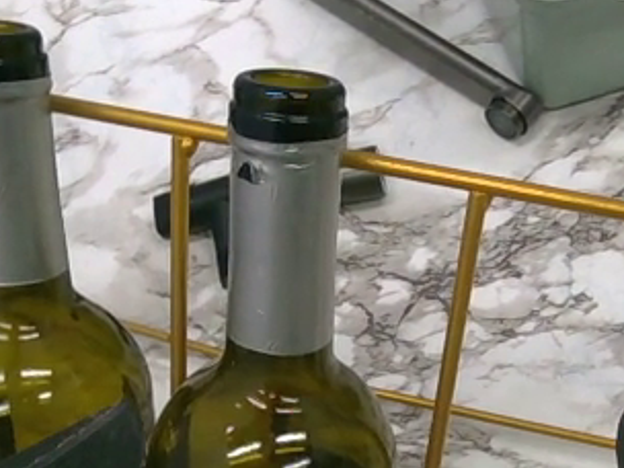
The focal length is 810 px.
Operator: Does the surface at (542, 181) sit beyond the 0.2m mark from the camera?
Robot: Yes
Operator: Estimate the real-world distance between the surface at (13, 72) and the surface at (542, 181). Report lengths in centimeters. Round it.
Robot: Roughly 29cm in a straight line.
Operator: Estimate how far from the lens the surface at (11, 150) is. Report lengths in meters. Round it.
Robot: About 0.23m.
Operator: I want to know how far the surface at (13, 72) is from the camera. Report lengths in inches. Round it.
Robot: Roughly 9in.
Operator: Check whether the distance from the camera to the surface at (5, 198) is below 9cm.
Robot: No
